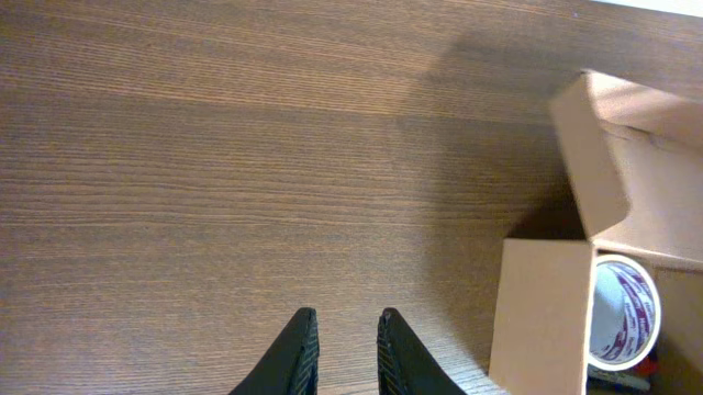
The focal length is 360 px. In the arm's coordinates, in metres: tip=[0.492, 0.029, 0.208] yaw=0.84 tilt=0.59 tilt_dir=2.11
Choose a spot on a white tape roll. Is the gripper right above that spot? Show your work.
White tape roll: pixel (626, 349)
Where the gripper would land: (301, 263)
Gap right in the picture: about 0.272 m
Gap up in the picture: about -0.069 m
Picture right, in the arm's axes = (cos(yaw), sin(yaw)) = (cos(0.84), sin(0.84)) = (0.667, 0.745)
Picture up, in the arm's axes = (-sin(yaw), cos(yaw)) = (-0.745, 0.667)
Move = gap right * picture right + gap up * picture up = 0.272 * (0.667, 0.745) + (-0.069) * (-0.745, 0.667) = (0.233, 0.157) m
New position = tip + move = (0.492, 0.029) + (0.233, 0.157) = (0.725, 0.186) m
Distance to move = sqrt(0.233^2 + 0.157^2) = 0.281 m
Lined up (within 0.02 m)? 0.281 >= 0.02, so no
